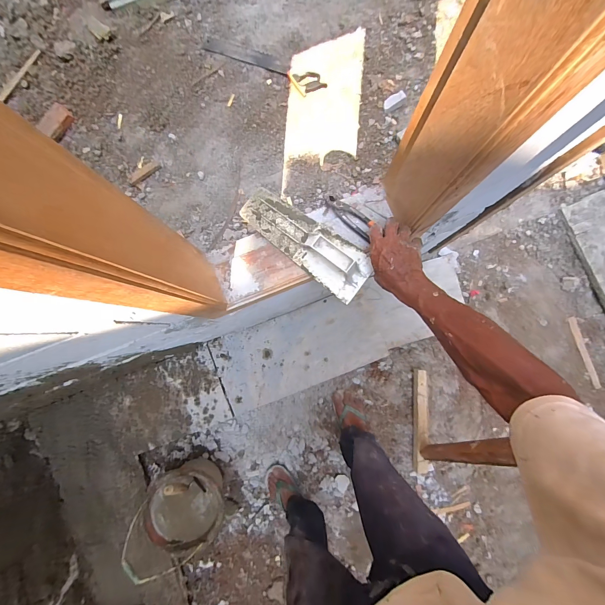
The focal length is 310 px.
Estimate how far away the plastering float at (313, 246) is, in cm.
62.5
